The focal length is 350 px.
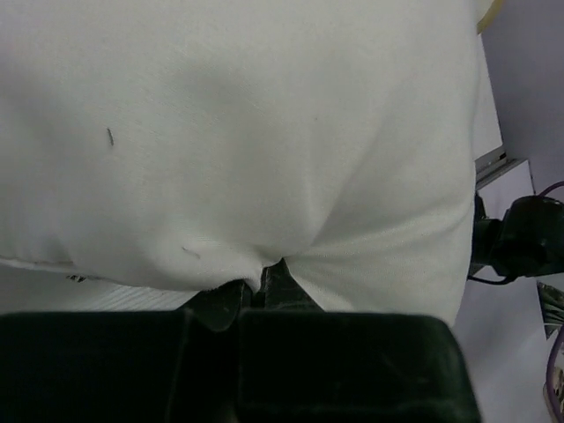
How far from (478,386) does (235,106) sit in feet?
2.05

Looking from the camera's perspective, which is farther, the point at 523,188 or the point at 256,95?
the point at 523,188

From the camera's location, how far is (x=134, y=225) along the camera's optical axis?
0.326 feet

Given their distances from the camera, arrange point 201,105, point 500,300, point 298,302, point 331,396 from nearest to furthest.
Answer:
1. point 331,396
2. point 298,302
3. point 201,105
4. point 500,300

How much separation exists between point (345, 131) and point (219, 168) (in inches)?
2.02

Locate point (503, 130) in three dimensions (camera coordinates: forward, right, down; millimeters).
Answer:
(638, 425, -156)

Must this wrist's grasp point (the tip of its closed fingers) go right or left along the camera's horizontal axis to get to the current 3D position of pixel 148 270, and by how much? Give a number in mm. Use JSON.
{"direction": "left", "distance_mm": 32}

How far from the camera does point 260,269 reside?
4.36 inches

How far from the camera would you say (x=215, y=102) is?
0.11 metres

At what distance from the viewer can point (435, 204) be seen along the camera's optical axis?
162mm

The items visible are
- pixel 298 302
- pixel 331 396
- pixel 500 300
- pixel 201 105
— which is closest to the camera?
pixel 331 396

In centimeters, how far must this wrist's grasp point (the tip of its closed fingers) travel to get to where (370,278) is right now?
5.1

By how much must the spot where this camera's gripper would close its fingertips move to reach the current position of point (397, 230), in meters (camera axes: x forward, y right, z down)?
(0.009, 0.062, -0.010)

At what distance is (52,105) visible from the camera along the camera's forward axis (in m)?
0.10

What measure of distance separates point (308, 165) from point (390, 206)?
0.167 ft

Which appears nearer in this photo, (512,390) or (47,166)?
(47,166)

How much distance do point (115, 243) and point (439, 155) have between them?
139mm

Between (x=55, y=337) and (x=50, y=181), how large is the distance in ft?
0.27

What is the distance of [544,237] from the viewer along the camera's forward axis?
0.37 metres

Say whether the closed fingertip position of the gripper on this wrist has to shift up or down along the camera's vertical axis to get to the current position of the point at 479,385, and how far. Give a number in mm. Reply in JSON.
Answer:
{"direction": "down", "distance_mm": 255}

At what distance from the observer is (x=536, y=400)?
654 mm

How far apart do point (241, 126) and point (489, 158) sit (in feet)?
2.04

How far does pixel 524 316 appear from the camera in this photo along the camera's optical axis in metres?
0.63

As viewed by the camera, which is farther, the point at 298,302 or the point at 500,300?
the point at 500,300

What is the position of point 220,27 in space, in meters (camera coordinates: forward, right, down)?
(0.108, -0.017, -0.059)

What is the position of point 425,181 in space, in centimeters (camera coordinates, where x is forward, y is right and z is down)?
(15.6, 6.8, -1.5)

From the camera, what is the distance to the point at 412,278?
0.546 feet
